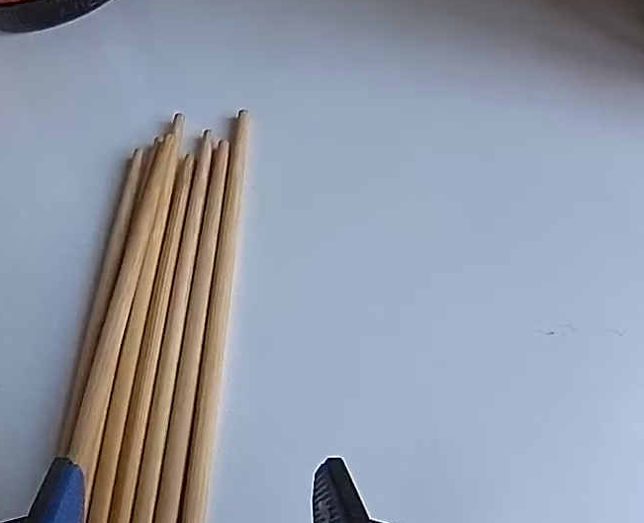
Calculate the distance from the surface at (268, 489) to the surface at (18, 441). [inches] 3 inches
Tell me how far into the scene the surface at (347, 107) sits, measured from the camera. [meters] 0.25 meters
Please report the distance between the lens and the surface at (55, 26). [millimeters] 302 millimeters
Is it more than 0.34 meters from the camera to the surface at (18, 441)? No
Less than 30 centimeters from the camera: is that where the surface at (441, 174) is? Yes
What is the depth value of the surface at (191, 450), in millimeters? 170 millimeters
